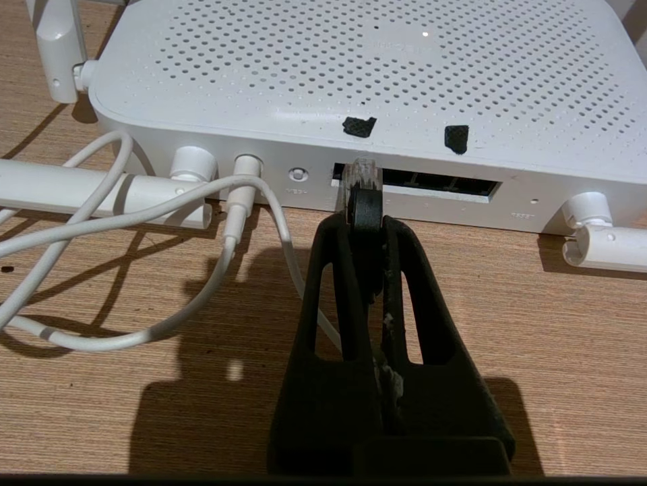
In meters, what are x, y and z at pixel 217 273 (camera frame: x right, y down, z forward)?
(-0.029, 0.008, 0.117)

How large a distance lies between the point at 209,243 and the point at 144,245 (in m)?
0.021

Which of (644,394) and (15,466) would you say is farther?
(644,394)

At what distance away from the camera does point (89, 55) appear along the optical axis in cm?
19.0

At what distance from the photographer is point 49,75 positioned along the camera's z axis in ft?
0.487

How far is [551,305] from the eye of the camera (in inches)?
5.87

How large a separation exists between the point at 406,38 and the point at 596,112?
0.234 feet

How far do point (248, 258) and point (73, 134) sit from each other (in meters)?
0.088

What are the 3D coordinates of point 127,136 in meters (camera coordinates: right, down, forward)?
(-0.057, -0.031, 0.127)

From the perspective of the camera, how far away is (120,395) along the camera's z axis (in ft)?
0.394

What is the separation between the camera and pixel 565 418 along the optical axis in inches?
5.10

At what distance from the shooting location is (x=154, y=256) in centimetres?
14.4

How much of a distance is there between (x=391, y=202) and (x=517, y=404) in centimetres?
7.6

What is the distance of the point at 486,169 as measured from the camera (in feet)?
0.444

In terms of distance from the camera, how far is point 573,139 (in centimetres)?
14.2

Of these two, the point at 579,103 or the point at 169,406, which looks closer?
the point at 169,406

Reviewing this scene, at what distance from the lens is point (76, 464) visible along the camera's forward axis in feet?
0.363

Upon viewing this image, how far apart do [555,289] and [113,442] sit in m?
0.147

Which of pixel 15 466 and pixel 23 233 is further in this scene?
pixel 23 233

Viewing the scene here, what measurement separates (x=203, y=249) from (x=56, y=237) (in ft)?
0.182

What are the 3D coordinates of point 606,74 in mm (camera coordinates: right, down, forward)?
(105, -62, 160)
